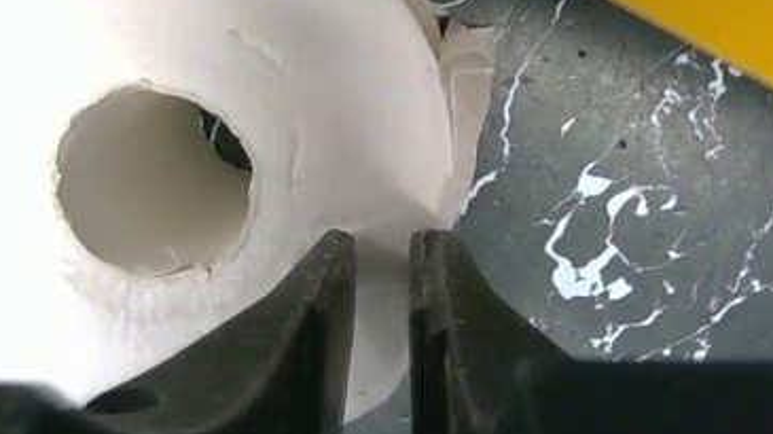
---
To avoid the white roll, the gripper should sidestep right.
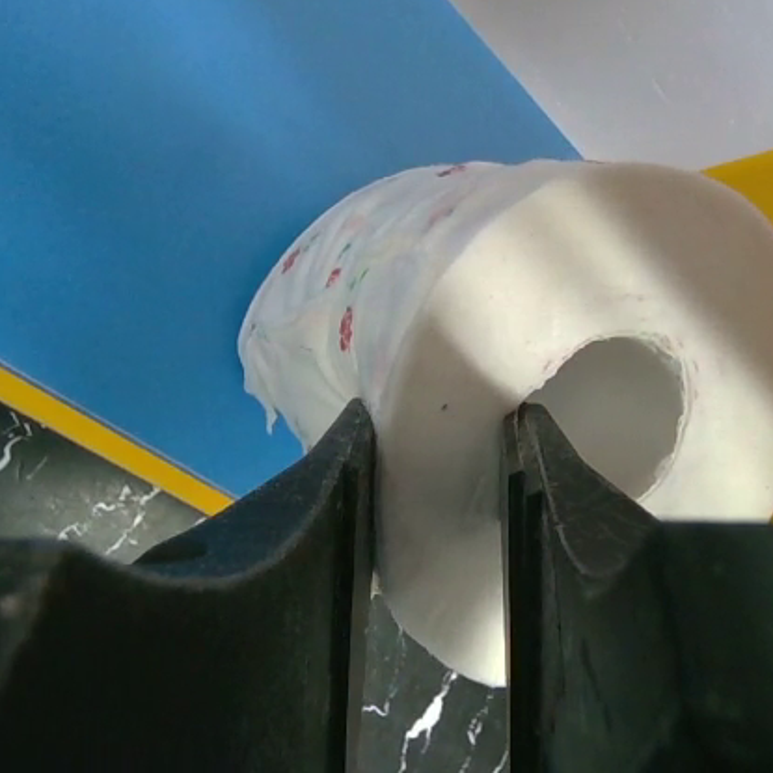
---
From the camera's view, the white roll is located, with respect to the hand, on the right.
